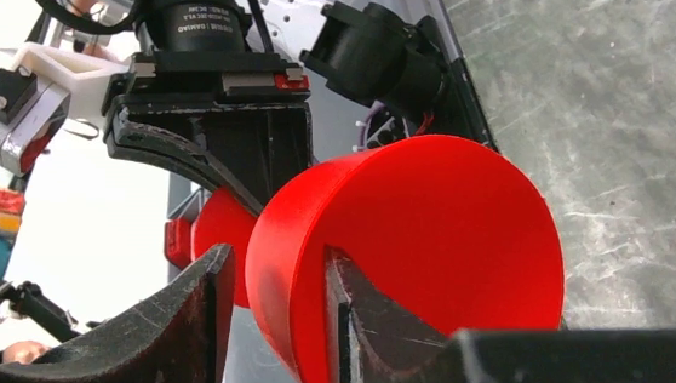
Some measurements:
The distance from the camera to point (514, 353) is 1.3 inches.
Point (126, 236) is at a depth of 111.2 inches.
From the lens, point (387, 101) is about 21.0 inches away.
